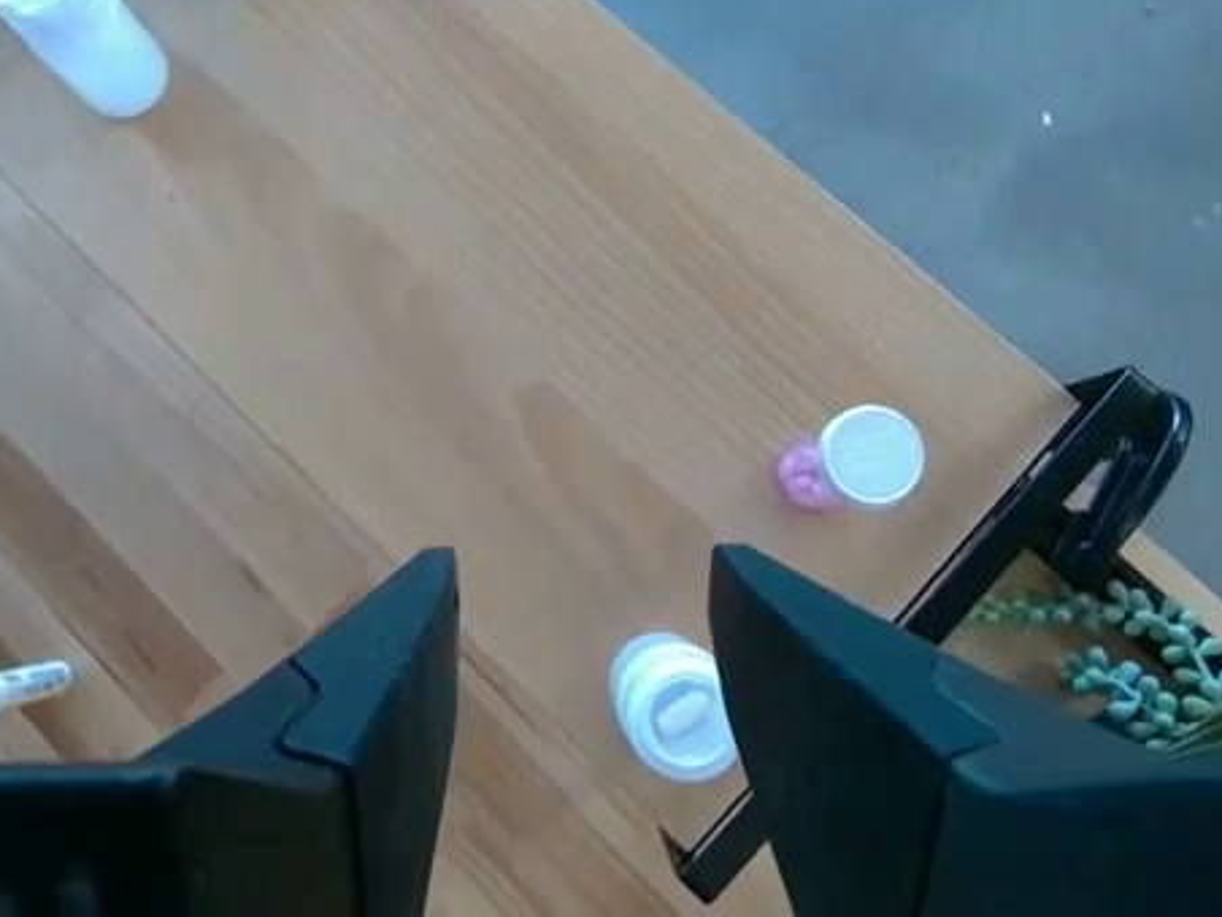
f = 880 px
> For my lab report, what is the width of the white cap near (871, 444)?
My estimate is 2.6 cm.
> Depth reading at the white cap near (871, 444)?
23.0 cm or so.
